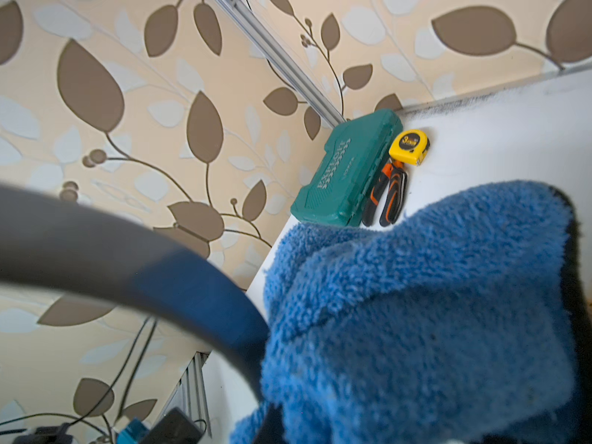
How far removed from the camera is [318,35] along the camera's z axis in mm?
514

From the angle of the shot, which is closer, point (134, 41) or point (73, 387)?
point (134, 41)

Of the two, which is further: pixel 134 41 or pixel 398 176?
pixel 134 41

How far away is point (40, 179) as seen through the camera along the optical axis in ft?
1.77

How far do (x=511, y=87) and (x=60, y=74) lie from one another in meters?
0.79

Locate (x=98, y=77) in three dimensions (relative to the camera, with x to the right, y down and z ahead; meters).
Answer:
(-0.398, -0.275, 0.545)

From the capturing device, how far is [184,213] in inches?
25.37

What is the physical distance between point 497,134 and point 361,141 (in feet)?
0.69

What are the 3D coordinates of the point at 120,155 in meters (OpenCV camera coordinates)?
(-0.375, -0.135, 0.579)

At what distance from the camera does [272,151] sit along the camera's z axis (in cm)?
70.0

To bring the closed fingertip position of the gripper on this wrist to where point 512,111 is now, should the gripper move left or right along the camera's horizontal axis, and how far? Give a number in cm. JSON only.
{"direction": "right", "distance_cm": 28.4}

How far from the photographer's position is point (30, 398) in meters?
0.60

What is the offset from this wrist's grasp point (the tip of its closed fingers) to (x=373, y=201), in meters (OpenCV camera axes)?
(0.123, -0.082, 0.319)

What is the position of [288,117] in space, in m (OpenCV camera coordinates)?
(-0.018, -0.274, 0.700)

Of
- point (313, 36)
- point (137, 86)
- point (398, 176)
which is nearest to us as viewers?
point (398, 176)

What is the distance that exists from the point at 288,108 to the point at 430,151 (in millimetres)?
434

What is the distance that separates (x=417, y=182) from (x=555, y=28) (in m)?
0.23

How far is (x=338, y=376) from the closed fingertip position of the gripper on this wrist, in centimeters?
4.3

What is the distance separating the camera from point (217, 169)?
2.149ft

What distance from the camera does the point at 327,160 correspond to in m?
0.54

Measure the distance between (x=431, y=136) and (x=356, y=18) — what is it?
238 millimetres

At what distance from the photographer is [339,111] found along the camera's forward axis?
0.71 m

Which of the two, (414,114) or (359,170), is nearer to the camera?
(359,170)

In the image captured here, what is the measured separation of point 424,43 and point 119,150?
633 mm

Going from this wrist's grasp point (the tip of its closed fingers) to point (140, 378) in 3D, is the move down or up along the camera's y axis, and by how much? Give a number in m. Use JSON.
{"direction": "down", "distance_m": 0.318}

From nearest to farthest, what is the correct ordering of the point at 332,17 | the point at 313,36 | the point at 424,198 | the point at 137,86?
the point at 424,198 < the point at 332,17 < the point at 313,36 < the point at 137,86

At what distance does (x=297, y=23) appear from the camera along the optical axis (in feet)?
1.71
